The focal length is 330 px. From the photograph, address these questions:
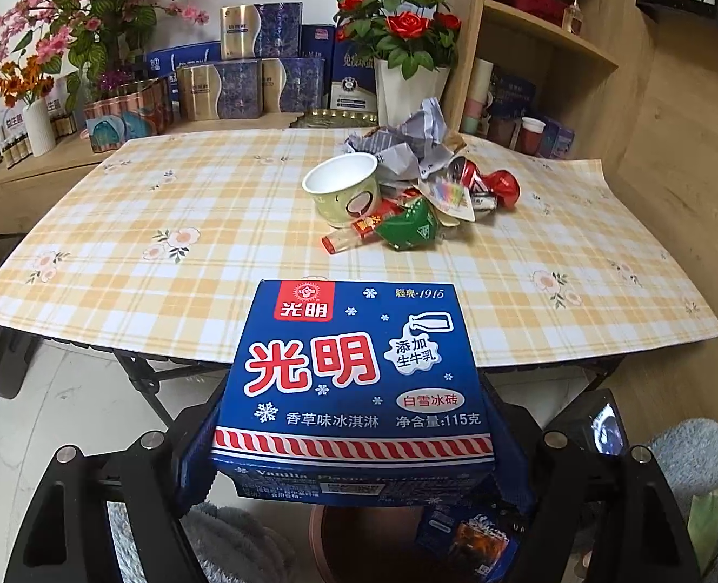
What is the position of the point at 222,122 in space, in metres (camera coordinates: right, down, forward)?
(-0.359, -0.443, 0.743)

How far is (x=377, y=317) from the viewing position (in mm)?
126

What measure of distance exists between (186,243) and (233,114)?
2.027ft

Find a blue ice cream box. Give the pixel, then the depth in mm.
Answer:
[354,384], 103 mm

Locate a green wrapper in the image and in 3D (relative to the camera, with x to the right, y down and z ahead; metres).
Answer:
(409, 230), at (0.051, -0.062, 0.334)

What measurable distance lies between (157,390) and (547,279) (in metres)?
0.54

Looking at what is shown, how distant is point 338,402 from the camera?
0.10 metres

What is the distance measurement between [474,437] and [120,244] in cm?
40.4

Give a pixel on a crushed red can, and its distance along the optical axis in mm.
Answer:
(491, 181), 445 mm

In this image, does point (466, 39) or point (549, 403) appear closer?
point (466, 39)

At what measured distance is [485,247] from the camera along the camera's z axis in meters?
0.38

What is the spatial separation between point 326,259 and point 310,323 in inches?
8.57

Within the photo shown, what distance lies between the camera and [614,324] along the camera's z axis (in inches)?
12.24

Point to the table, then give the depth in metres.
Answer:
(192, 249), 0.326 metres

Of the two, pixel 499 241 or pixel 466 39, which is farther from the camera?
pixel 466 39

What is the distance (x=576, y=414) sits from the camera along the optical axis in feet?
0.62

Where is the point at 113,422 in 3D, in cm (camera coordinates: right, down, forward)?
(-59.2, 32.3, 60.0)

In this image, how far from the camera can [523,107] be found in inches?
33.58

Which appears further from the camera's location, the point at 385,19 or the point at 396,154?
the point at 385,19

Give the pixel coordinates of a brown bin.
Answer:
[381,562]

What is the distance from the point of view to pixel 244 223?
367 mm

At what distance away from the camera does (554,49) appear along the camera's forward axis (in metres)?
0.72

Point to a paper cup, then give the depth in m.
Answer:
[346,195], 0.329 m
